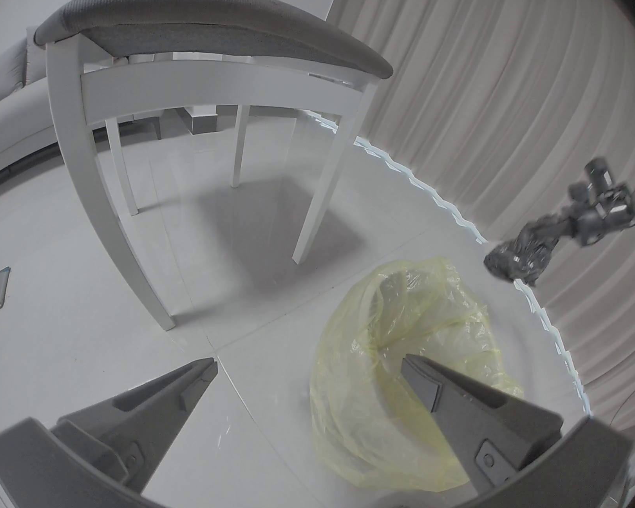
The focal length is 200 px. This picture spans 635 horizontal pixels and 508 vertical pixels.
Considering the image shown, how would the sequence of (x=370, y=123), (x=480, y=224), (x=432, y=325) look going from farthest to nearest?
(x=370, y=123), (x=480, y=224), (x=432, y=325)

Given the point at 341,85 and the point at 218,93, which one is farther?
the point at 341,85

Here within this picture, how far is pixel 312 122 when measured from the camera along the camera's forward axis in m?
1.597

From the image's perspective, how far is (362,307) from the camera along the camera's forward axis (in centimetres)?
19.5

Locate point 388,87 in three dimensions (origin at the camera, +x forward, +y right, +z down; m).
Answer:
(1.237, 0.549, -1.248)

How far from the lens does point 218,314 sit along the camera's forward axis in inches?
14.48

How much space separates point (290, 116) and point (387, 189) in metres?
1.173

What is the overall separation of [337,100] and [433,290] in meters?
0.297

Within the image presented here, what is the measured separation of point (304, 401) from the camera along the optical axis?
316 millimetres

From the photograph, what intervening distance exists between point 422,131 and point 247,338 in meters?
1.566

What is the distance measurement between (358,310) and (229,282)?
12.87 inches

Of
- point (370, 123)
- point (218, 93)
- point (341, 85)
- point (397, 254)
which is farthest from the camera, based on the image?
point (370, 123)

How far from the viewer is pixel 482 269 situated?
882 millimetres

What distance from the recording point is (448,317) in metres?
0.284

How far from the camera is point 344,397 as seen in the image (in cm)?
15.0

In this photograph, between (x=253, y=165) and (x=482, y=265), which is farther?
(x=482, y=265)

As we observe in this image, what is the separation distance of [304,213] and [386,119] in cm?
122.2

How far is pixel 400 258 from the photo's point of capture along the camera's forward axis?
67.9 centimetres

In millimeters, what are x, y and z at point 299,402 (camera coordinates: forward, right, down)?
(312, -28, 266)

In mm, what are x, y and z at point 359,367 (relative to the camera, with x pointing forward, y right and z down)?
(155, 36, 95)

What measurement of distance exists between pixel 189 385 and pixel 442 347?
1.188 feet

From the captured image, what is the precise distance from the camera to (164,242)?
425mm
